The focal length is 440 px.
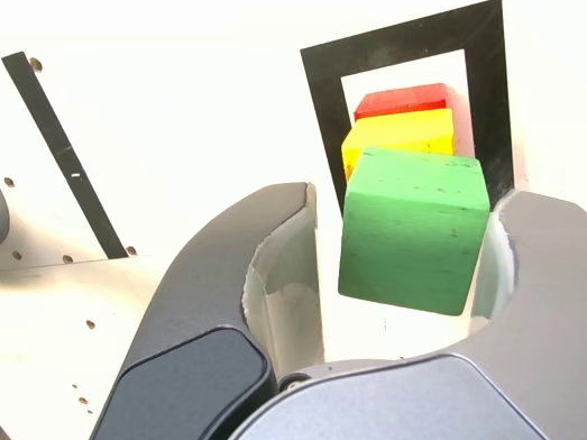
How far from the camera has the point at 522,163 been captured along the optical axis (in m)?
0.22

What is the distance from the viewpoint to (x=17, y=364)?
17.58 inches

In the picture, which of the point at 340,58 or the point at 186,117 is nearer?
the point at 340,58

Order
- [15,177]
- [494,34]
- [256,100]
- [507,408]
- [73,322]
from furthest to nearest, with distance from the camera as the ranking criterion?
[73,322] > [15,177] > [256,100] > [494,34] > [507,408]

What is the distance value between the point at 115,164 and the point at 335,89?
15.8 centimetres

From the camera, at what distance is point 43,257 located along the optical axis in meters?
0.36

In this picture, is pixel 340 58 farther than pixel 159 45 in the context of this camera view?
No

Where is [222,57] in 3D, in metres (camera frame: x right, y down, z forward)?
(-0.039, -0.089, 0.243)

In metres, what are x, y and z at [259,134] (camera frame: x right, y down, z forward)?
(-0.019, -0.050, 0.257)

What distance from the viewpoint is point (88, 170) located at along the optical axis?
30.5cm

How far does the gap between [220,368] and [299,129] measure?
0.646 ft

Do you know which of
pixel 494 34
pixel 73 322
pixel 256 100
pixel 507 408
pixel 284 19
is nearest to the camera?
pixel 507 408

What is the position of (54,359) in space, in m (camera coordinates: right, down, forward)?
(-0.230, 0.134, 0.424)

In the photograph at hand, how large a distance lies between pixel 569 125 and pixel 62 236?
0.35m

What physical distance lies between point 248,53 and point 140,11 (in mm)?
65

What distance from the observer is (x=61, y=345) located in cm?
41.0

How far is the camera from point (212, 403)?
0.06 m

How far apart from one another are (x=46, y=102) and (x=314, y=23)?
18.5cm

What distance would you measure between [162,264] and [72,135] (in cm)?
10.7

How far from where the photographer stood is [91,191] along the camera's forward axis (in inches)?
12.32

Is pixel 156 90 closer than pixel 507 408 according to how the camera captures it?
No

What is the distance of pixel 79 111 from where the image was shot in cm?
28.5

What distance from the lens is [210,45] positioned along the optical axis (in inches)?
9.52
